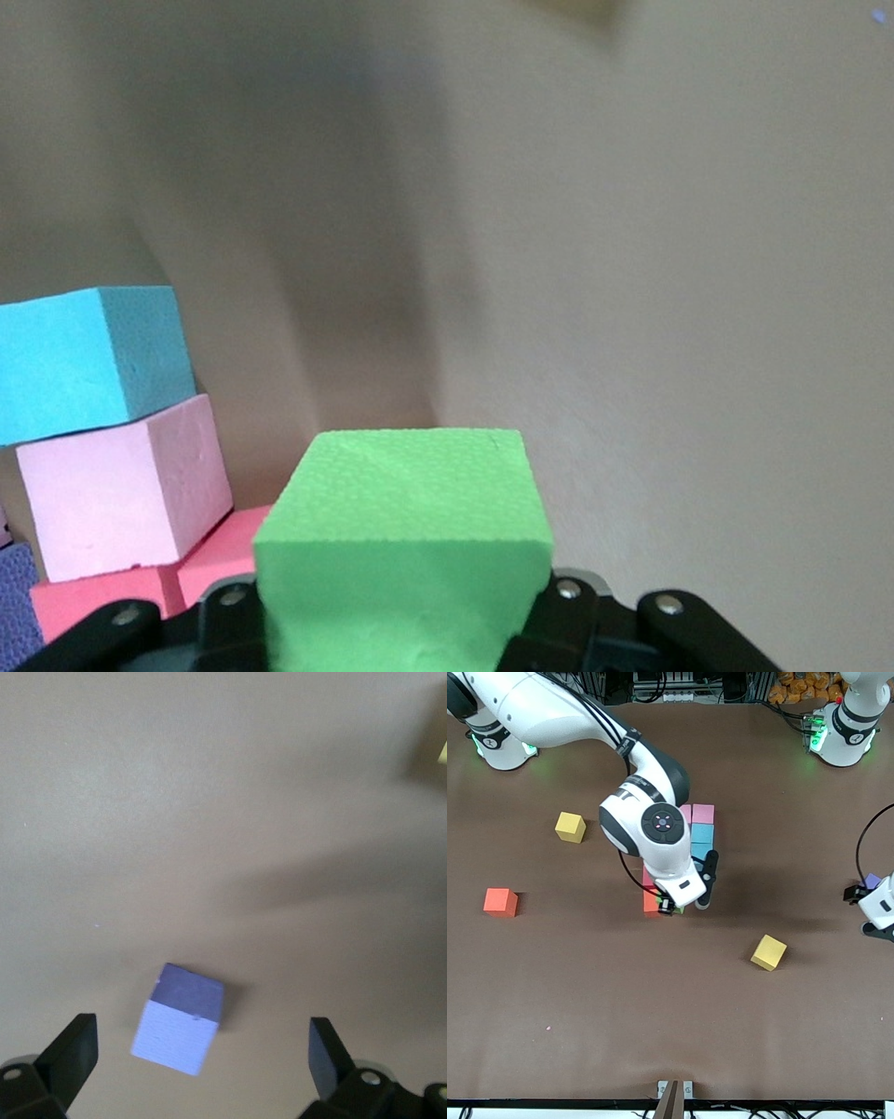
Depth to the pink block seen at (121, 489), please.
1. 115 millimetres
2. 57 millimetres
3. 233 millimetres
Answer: 3
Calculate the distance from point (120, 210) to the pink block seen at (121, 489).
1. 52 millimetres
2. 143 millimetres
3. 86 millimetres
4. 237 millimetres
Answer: 2
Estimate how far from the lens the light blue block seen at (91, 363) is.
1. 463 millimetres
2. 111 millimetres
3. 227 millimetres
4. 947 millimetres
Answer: 3
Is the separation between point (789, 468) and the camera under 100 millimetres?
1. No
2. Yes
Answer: 1
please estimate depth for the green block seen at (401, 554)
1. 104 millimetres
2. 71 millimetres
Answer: 1
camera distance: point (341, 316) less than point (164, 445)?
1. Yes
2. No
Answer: 2
